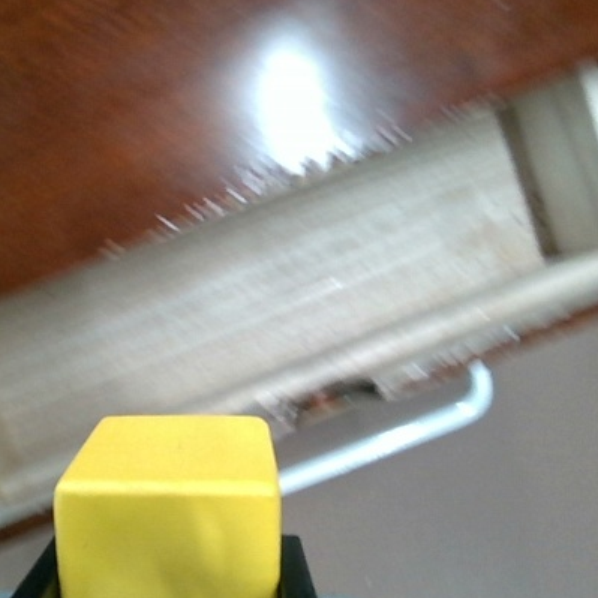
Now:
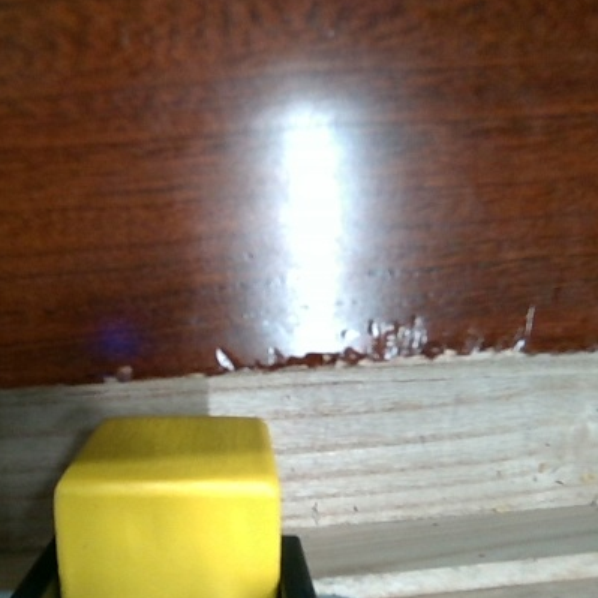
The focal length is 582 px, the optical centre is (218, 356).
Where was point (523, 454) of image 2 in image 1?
[448, 256]
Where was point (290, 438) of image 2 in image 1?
[270, 297]
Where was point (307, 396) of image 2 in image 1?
[273, 264]
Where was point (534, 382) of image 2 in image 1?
[437, 201]
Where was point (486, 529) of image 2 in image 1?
[431, 314]
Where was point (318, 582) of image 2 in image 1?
[308, 374]
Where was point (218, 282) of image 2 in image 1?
[153, 185]
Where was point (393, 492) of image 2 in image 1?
[359, 312]
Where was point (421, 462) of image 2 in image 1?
[372, 285]
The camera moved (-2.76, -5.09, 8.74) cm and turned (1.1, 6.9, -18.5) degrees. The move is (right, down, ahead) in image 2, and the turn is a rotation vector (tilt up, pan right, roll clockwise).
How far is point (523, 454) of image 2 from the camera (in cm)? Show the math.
Match in image 1: (448, 256)
Lens distortion: small
Corrected for the turn = (448, 256) rotated by (-1.1, -6.9, 18.5) degrees = (388, 335)
Parallax in x = 388 - 523 = -135 px
Pixels from centre = 388 - 218 = 170 px
Depth = (focal length × move right - pixels from centre × move ahead) / parallax = (582 × (-2.76) - 170 × 8.74) / (-135) = (-1606.32 - 1485.8) / (-135) = -3092.12 / (-135) = 22.9 cm
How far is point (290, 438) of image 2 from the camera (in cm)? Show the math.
Match in image 1: (270, 297)
Lens distortion: small
Corrected for the turn = (270, 297) rotated by (-1.1, -6.9, 18.5) degrees = (215, 317)
Parallax in y = 317 - 438 = -121 px
Pixels from centre = 317 - 356 = -39 px
Depth = (focal length × move down - pixels from centre × move ahead) / parallax = (582 × (-5.09) - (-39) × 8.74) / (-121) = (-2962.38 - (-340.86)) / (-121) = -2621.52 / (-121) = 21.7 cm
